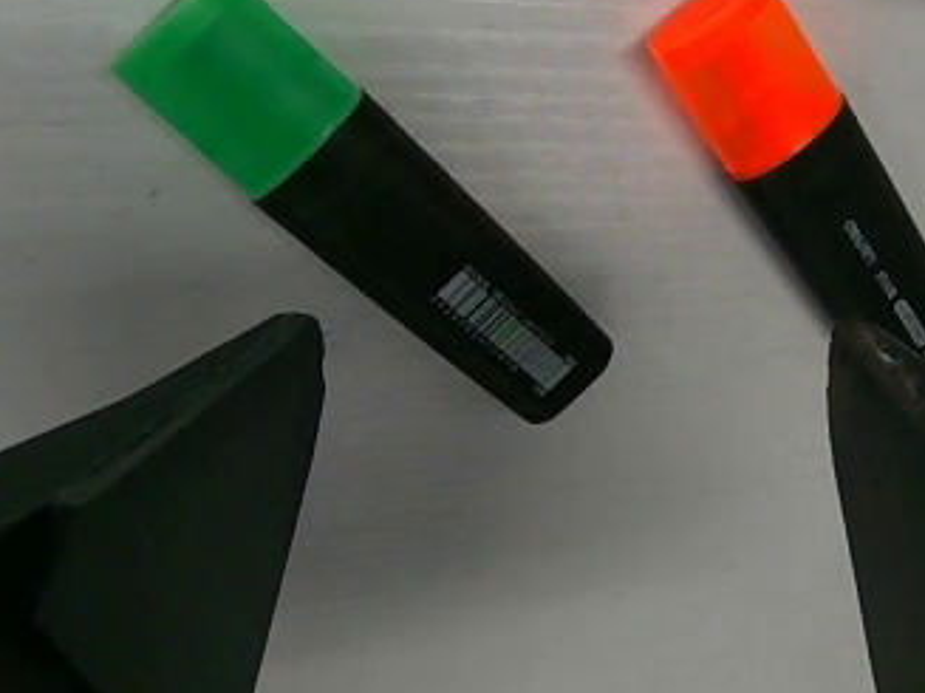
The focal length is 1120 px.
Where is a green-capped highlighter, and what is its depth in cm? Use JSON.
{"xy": [230, 77], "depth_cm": 18.1}
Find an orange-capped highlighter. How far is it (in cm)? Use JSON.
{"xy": [753, 86], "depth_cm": 20.5}
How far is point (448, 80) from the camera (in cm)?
20.6
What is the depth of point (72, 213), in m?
0.195
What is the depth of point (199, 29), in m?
0.179
